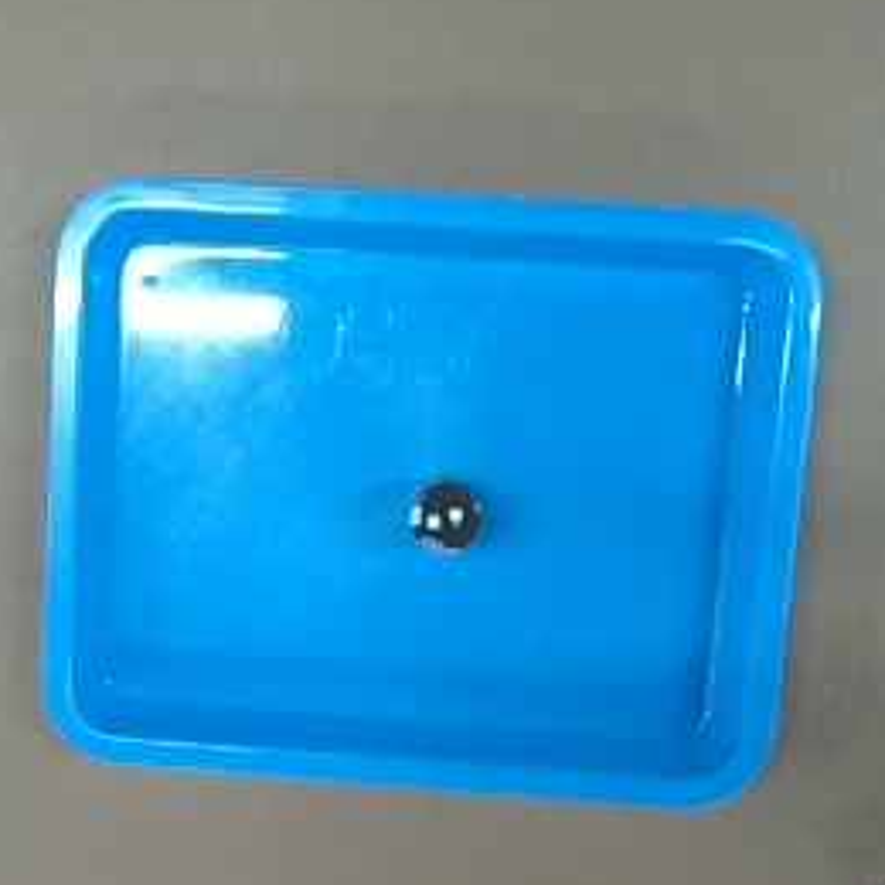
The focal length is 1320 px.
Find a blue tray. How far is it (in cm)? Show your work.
Location: (287, 359)
Edge pixels: (52, 460), (796, 515)
Apparent size = sqrt((796 - 52)^2 + (515 - 460)^2) = 746 px
Real size ≈ 33.4 cm
Depth = focal length * real size / apparent size = 1320 * 33.4 / 746 = 59.1 cm
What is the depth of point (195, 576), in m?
0.629
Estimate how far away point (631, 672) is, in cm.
62.3
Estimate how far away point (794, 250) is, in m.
0.562
